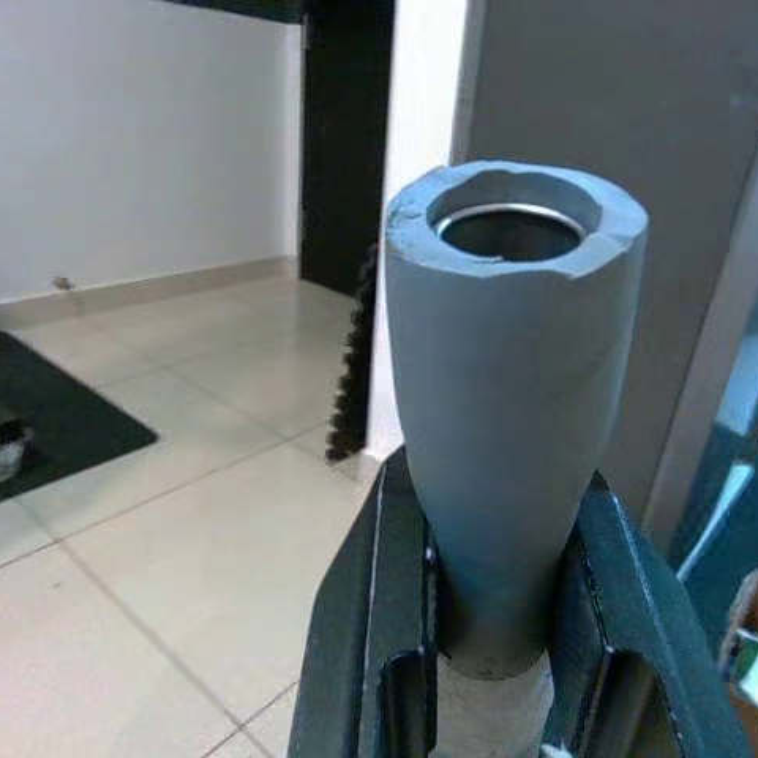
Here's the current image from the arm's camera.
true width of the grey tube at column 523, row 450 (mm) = 21
